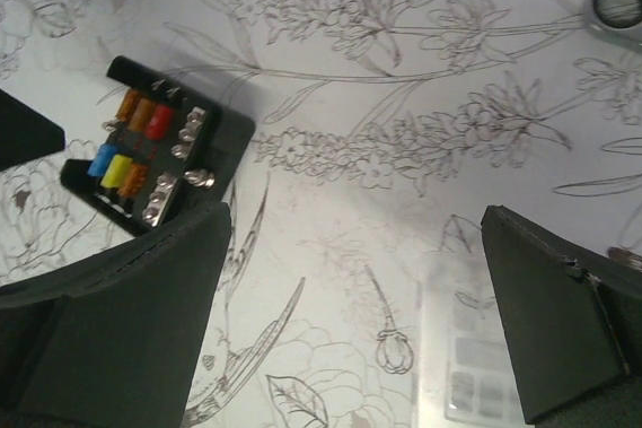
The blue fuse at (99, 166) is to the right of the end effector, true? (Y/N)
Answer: N.
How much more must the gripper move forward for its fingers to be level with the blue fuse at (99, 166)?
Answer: Approximately 76 millimetres.
